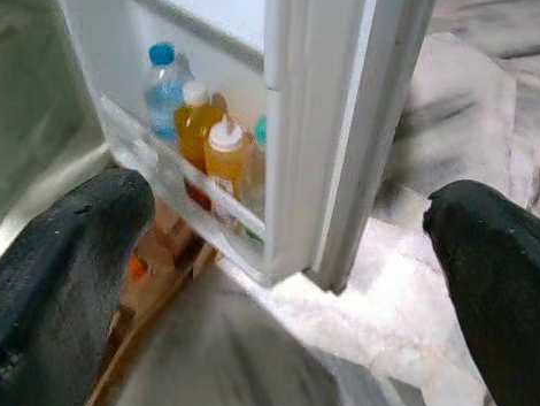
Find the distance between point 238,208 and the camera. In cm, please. 52.2cm
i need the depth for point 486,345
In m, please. 0.084m
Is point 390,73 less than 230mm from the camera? No
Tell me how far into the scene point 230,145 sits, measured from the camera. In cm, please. 49.2cm
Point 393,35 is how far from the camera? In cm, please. 34.3cm
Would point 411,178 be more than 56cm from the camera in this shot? Yes
